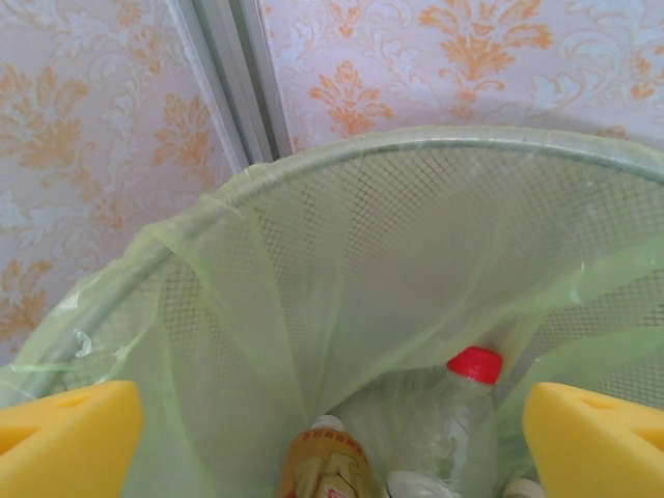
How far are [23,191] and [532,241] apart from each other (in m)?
0.24

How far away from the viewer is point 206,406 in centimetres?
18.6

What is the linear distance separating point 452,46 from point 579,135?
3.20 inches

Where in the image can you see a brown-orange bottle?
(324, 466)

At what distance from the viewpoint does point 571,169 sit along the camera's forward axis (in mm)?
153

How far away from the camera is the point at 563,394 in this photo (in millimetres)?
82

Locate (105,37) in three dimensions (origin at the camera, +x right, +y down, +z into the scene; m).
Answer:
(-0.109, -0.104, 0.198)

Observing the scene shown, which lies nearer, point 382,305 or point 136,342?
point 136,342

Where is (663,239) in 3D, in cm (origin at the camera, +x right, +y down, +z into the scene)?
(11.9, -0.4, 14.3)

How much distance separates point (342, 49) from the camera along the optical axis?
231 millimetres

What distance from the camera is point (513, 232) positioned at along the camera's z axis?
181 millimetres

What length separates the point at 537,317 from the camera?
199 millimetres

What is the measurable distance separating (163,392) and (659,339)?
0.641ft

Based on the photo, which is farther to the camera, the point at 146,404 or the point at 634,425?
the point at 146,404

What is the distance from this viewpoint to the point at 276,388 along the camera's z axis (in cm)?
23.3

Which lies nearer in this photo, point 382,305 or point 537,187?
point 537,187

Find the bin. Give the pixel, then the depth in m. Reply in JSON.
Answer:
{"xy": [415, 141], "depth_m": 0.164}

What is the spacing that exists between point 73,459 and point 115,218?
0.653ft

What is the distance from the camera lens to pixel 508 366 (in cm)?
23.5

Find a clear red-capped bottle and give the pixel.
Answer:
(473, 395)
